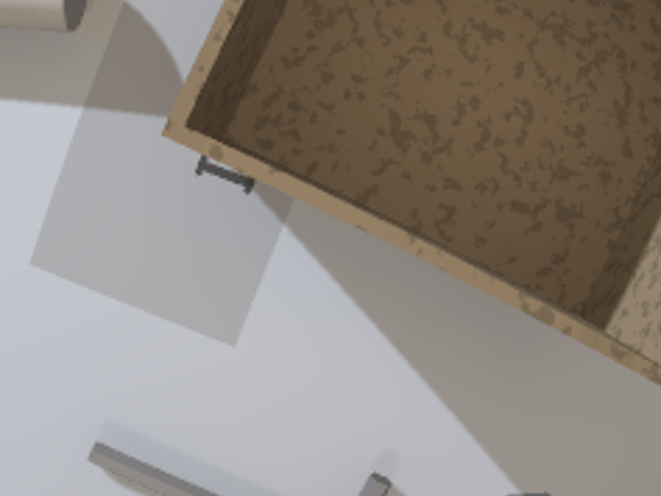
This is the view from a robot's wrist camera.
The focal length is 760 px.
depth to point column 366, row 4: 6.6 inches.
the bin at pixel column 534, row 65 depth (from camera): 6.8 inches.
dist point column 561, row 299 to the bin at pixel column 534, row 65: 2.2 inches.
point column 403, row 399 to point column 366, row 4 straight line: 3.7 inches.
